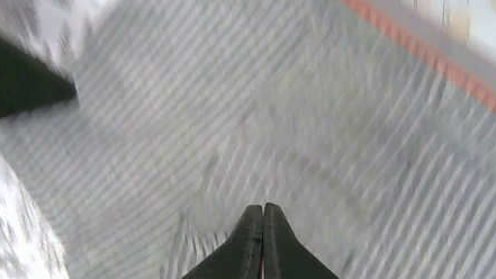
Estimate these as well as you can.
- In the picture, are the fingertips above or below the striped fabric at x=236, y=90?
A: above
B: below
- B
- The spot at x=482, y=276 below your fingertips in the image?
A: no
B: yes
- B
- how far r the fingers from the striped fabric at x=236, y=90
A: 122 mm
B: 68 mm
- A
